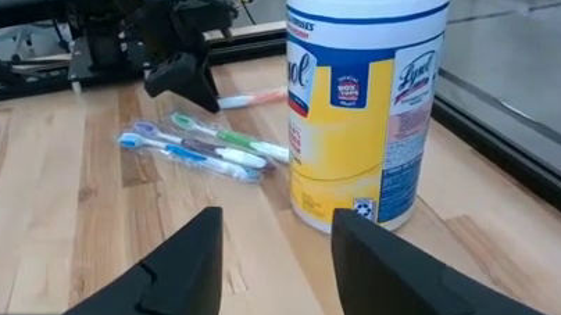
### To get my fingers lined up with the green-bristled toothbrush near [186, 124], which way and how far do I move sideways (mm)?
My estimate is 69 mm to the left.

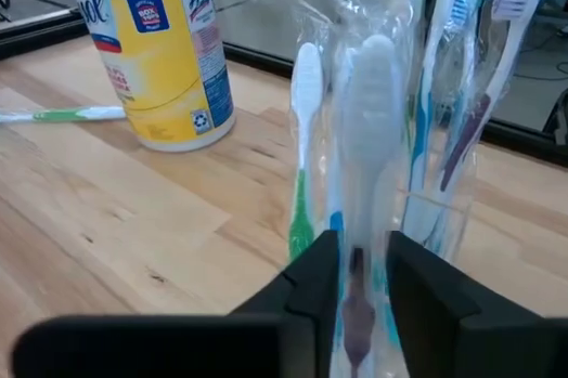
### To get my fingers lined up with the toothbrush near [308, 76], which way and how far do I move sideways (mm)?
My estimate is 19 mm to the left.

